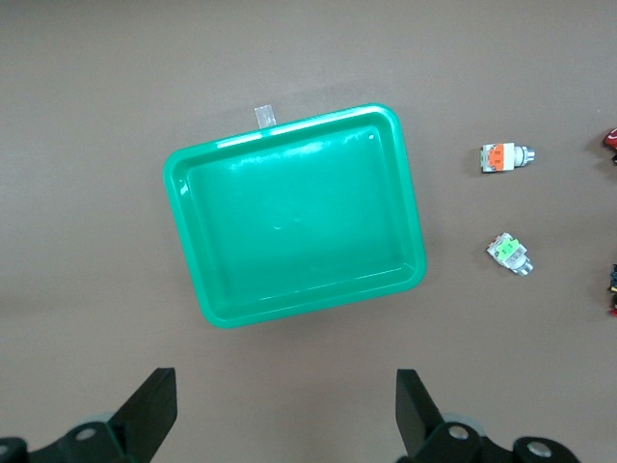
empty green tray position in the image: (289, 212)
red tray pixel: Not in this picture.
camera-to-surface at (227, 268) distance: 56.0 centimeters.
